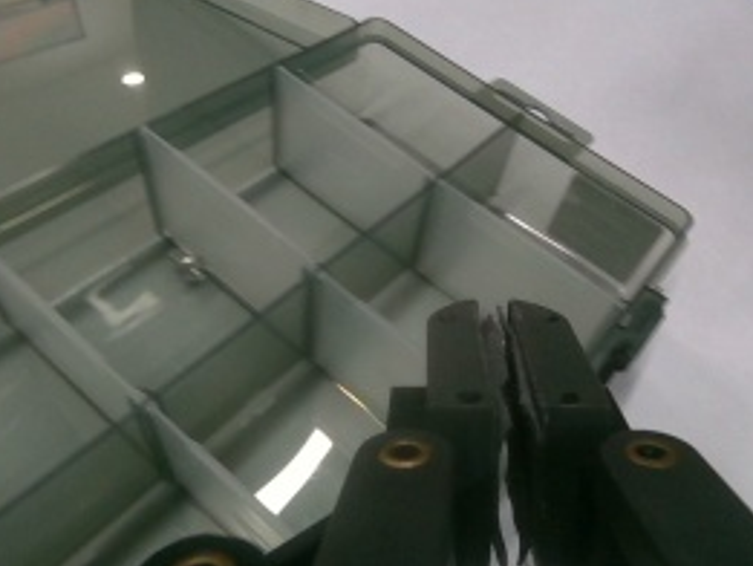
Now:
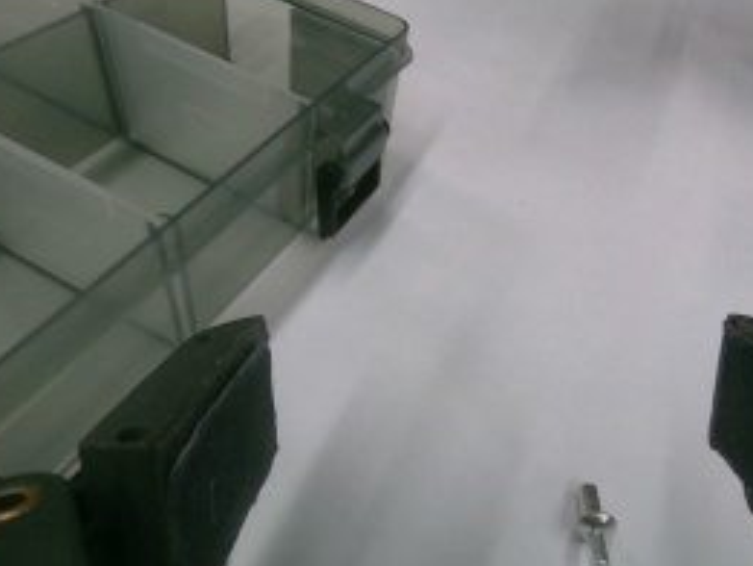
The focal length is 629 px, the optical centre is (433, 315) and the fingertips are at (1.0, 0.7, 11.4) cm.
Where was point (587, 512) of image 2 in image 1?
out of view
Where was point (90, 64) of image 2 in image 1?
[417, 221]
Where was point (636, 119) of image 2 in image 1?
out of view
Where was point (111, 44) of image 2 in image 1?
[436, 207]
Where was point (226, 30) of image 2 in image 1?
[501, 172]
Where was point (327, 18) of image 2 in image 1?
[609, 190]
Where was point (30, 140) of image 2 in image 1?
[367, 290]
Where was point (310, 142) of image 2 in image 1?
[611, 334]
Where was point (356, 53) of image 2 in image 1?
[630, 225]
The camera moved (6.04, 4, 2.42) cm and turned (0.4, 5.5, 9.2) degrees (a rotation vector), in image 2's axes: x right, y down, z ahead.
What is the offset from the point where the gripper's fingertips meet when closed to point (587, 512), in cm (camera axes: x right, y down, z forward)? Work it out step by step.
Same point in image 1: out of view, so can't triangulate
Depth ≈ 13.2 cm
Right of the camera = (x − centre x) × depth ÷ focal length = (587 − 433) × 13.2 ÷ 629 = 3.2 cm
Down from the camera = (y − centre y) × depth ÷ focal length = (512 − 315) × 13.2 ÷ 629 = 4.1 cm
From the fingertips = (right, down, depth) − fingertips = (3.2, 4.1, 13.2) − (1.0, 0.7, 11.4) = (2.2, 3.4, 1.8) cm
Would the fingertips close on that exact spot? no
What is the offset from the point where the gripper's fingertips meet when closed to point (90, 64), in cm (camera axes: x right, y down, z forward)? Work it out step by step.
Same point in image 1: (417, 221)
Lens distortion: small
Without the rotation = (417, 221) rotated by (-0.4, -5.5, -9.2) degrees = (342, 233)
Parallax in x = 342 − 90 = 252 px
Pixels from centre = 342 − 433 = -91 px
Depth = (focal length × move right − pixels from centre × move ahead) ÷ parallax = (629 × 6.04 − (-91) × 2.42) ÷ 252 = (3799.16 − (-220.22)) ÷ 252 = 4019.38 ÷ 252 = 15.9 cm
Right of the camera = (x − centre x) × depth ÷ focal length = (90 − 433) × 15.9 ÷ 629 = -8.7 cm
Down from the camera = (y − centre y) × depth ÷ focal length = (64 − 315) × 15.9 ÷ 629 = -6.3 cm
From the fingertips = (right, down, depth) − fingertips = (-8.7, -6.3, 15.9) − (1.0, 0.7, 11.4) = (-9.7, -7.0, 4.5) cm
Would the fingertips close on that exact spot? no
